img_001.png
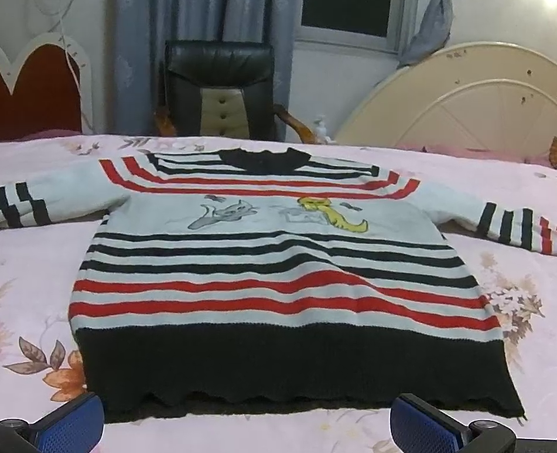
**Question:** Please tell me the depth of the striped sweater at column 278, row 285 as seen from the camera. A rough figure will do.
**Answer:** The depth at the striped sweater at column 278, row 285 is 17 in.

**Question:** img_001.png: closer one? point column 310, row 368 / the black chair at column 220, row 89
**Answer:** Between point column 310, row 368 and the black chair at column 220, row 89, the lens is nearest to point column 310, row 368.

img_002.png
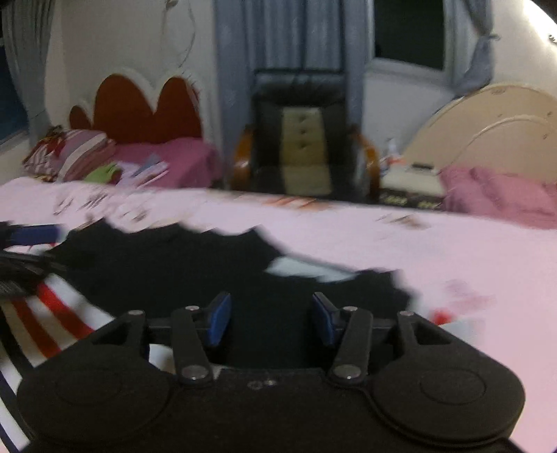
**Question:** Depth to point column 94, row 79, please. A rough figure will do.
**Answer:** The depth at point column 94, row 79 is 51 in.

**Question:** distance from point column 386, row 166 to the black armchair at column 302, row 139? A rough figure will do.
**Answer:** Going straight from point column 386, row 166 to the black armchair at column 302, row 139 covers 19 in.

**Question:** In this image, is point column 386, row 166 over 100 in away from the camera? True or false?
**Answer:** false

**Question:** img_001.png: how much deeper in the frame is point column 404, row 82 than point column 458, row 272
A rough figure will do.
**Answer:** The depth of point column 404, row 82 exceeds that of point column 458, row 272 by 59 in.

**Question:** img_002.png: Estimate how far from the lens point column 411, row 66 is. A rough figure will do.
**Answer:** The depth of point column 411, row 66 is 42 in.

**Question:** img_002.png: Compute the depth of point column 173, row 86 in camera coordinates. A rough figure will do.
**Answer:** Along the camera's viewing axis, point column 173, row 86 is 50 in out.

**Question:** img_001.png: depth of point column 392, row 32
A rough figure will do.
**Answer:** The photo places point column 392, row 32 at a depth of 79 in.

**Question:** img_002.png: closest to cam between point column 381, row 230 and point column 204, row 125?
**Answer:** Between point column 381, row 230 and point column 204, row 125, the one closer to the camera is point column 381, row 230.

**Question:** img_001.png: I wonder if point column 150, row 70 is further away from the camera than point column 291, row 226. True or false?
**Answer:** true

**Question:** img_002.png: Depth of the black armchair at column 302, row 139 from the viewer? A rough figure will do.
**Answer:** The black armchair at column 302, row 139 appears at a camera distance of 44 in.

